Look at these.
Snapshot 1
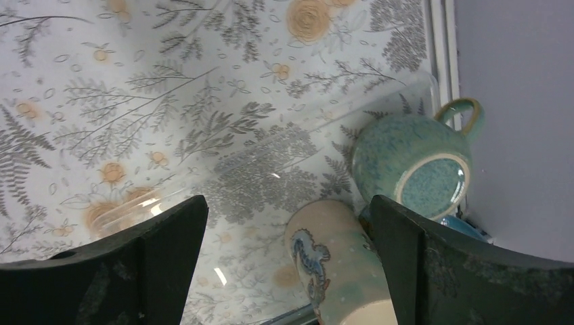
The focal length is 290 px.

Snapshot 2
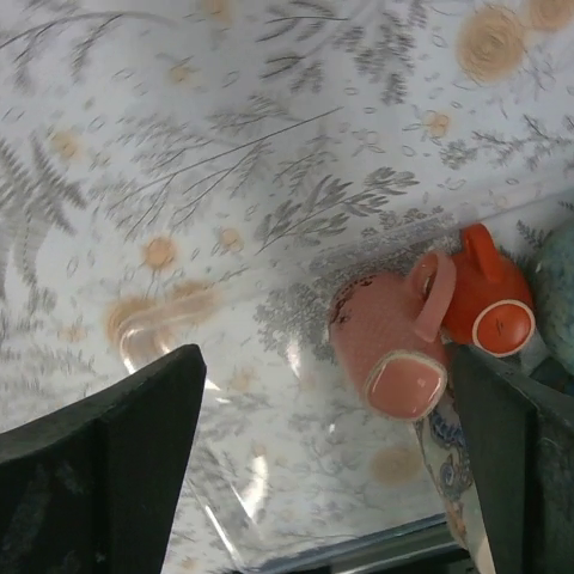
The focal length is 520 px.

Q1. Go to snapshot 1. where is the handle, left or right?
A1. right

